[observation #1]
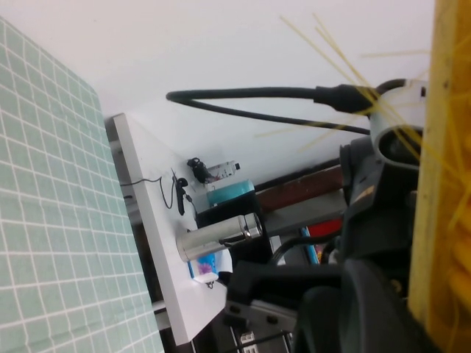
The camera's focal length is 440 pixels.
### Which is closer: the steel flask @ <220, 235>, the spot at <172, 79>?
The spot at <172, 79> is closest.

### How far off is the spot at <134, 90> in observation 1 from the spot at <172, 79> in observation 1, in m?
My estimate is 0.12 metres.

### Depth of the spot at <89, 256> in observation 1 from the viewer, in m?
Depth: 0.94 metres.

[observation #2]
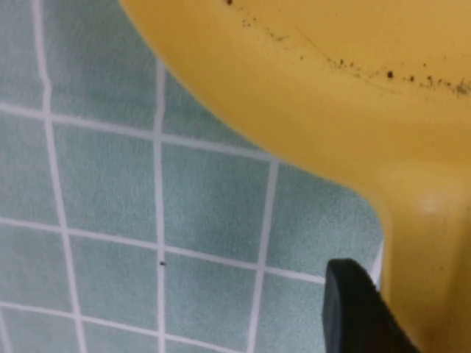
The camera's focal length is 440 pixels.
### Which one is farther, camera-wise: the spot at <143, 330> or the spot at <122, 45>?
The spot at <143, 330> is farther.

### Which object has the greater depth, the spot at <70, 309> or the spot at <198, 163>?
It would be the spot at <70, 309>.

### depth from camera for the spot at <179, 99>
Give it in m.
0.17 metres from the camera.

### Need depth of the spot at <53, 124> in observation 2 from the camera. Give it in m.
Its depth is about 0.19 metres.

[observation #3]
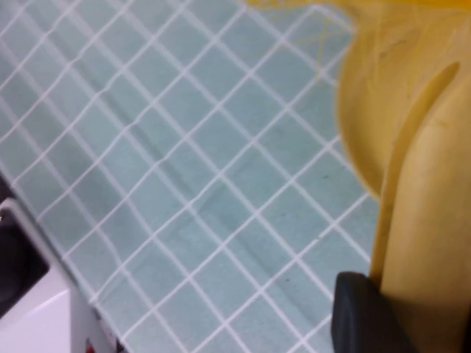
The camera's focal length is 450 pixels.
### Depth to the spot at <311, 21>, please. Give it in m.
I'd estimate 0.37 metres.

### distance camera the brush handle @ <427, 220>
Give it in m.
It's 0.09 metres away.

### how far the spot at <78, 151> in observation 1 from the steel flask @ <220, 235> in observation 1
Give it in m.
Looks like 0.93 metres.

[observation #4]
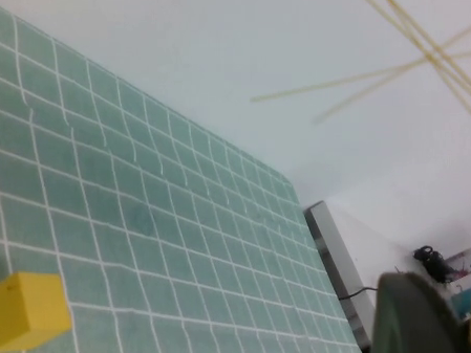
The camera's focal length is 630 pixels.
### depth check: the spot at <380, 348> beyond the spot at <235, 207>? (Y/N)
N

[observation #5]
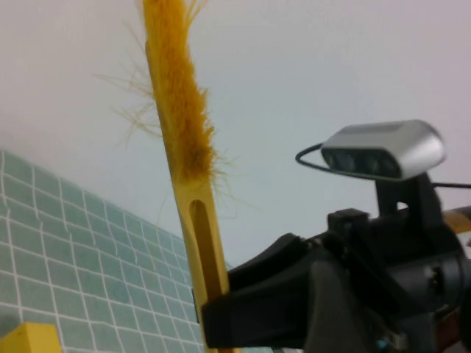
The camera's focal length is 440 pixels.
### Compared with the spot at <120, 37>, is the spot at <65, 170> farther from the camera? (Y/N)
Y

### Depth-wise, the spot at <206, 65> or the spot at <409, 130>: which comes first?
The closer one is the spot at <409, 130>.

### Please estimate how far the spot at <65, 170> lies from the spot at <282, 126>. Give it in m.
Roughly 0.36 metres.

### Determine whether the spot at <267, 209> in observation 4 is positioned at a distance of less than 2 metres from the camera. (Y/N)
Y

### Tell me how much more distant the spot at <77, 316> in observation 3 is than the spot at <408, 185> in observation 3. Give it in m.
It's 0.32 metres deeper.

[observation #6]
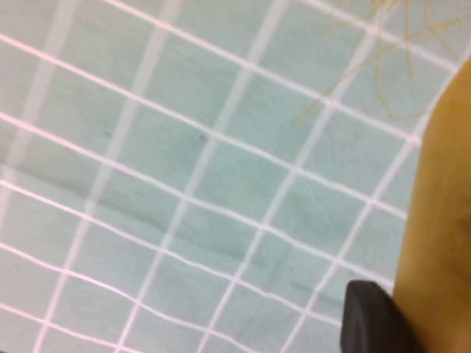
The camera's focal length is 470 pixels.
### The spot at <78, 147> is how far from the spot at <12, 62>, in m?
I'd say 0.05 metres.

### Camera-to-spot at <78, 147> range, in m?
That's 0.26 metres.

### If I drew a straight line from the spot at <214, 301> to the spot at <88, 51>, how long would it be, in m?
Close to 0.16 metres.

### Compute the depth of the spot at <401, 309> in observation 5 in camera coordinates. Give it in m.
Around 0.23 metres.

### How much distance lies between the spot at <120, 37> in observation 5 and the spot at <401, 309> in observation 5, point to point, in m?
Roughly 0.50 metres in a straight line.

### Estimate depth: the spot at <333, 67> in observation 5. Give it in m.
Estimated at 0.71 metres.

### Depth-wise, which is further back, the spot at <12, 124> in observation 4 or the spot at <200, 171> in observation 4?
the spot at <200, 171> in observation 4

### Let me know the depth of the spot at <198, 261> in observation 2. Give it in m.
0.21 metres, roughly.

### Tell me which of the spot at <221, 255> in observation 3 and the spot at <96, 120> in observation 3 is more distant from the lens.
The spot at <96, 120> in observation 3 sits farther back.

